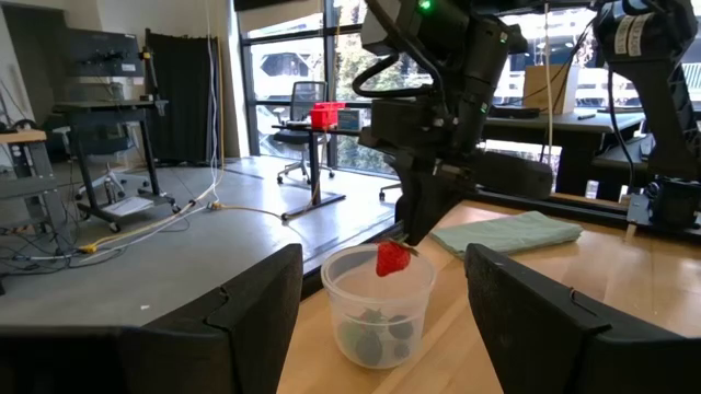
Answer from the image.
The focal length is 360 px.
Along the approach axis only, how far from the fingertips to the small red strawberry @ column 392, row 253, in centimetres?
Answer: 20.6 cm in the pointing direction.
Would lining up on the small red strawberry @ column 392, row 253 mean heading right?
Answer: Yes.
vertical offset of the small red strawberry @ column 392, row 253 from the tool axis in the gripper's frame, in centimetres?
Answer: It's 10.8 cm down.
